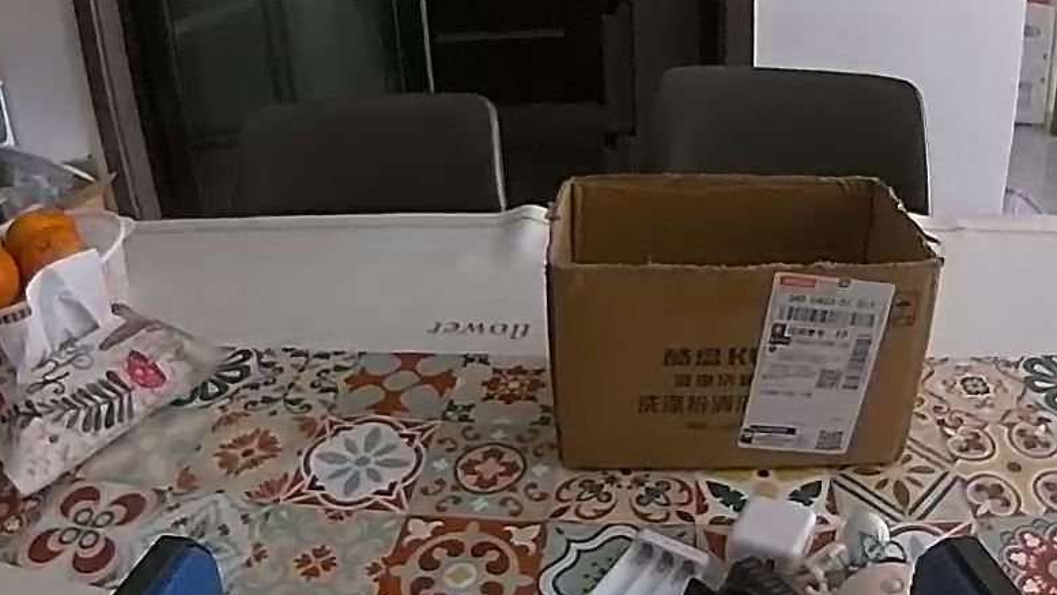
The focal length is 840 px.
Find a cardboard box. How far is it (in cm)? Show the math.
Pixel: (729, 323)
Opposite edges: (550, 322), (931, 322)
Size in pixels = 931 - 550 = 381 px
Physical size ≈ 22.8 cm
Depth = focal length * physical size / size in pixels = 840 * 22.8 / 381 = 50.3 cm
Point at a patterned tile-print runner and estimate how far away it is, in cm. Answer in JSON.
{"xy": [359, 489], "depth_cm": 54.9}
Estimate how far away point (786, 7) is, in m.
1.578
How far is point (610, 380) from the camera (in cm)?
50.6
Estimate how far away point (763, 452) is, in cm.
53.0
